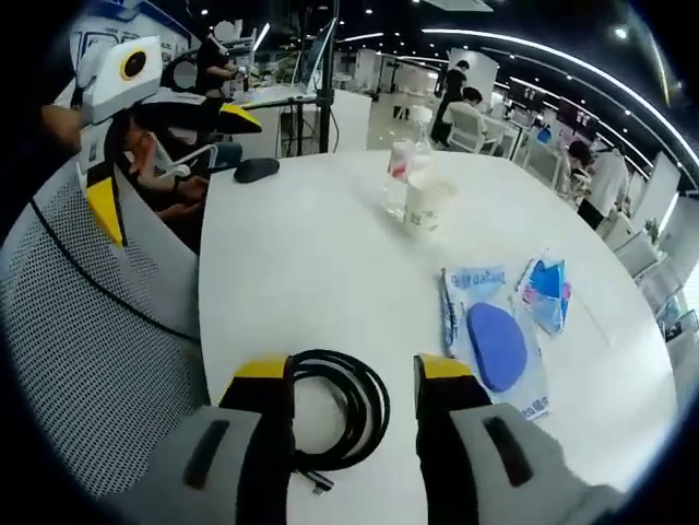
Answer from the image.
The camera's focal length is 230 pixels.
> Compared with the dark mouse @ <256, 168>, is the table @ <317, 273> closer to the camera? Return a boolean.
true
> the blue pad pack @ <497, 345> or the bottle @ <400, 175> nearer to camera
the blue pad pack
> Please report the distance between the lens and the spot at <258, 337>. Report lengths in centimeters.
20.5 cm
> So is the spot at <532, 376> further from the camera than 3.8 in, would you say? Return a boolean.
true
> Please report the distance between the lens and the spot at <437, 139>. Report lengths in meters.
3.140 m
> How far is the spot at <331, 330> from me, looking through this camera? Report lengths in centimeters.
22.1 cm
